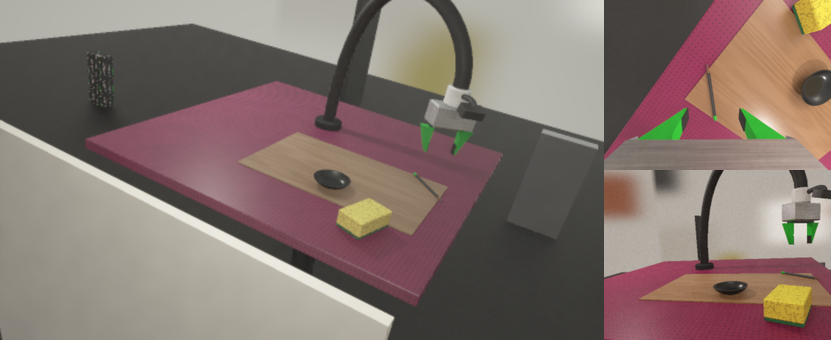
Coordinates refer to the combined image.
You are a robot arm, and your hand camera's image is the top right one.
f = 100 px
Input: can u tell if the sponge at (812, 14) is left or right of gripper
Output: right
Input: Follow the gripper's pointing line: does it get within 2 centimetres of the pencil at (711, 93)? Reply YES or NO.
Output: YES
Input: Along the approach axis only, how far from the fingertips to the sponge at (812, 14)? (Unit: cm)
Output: 8.2
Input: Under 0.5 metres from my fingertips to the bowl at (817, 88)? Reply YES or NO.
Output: YES
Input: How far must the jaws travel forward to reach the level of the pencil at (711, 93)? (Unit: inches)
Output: 4.0
